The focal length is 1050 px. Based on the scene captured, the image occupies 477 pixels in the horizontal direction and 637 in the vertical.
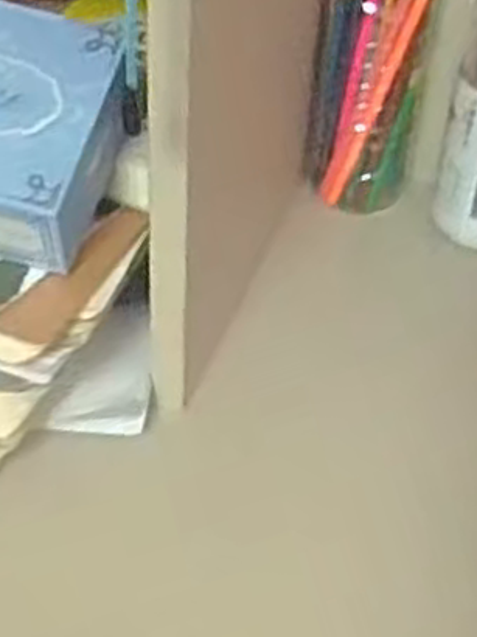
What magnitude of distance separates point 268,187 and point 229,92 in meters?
0.07

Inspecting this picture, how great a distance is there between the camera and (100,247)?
0.49 metres

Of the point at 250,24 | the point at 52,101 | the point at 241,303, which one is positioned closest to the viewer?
the point at 52,101

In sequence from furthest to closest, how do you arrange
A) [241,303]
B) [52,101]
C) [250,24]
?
[241,303] > [250,24] > [52,101]

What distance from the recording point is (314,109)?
690mm

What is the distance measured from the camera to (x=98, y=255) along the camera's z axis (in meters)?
0.49

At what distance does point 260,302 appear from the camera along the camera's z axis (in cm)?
76.3

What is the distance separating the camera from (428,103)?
693mm

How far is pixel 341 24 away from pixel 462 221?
137 mm

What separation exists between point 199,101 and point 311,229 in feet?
0.39

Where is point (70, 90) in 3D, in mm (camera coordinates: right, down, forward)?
(-72, -97, 464)

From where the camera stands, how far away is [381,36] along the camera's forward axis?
636 mm

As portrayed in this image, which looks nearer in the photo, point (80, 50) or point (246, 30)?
point (80, 50)

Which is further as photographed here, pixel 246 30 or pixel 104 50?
pixel 246 30

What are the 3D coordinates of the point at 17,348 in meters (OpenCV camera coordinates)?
(-0.093, 0.013, 0.448)

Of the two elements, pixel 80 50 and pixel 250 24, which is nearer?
pixel 80 50

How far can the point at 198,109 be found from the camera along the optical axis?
70.7 centimetres

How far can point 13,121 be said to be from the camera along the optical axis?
45.8 cm

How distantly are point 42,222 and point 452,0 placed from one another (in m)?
0.33

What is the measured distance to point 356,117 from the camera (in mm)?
667

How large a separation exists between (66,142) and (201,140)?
27.3 centimetres

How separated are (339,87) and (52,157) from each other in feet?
0.87

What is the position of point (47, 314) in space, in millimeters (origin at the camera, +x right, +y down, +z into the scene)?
(-87, -1, 483)
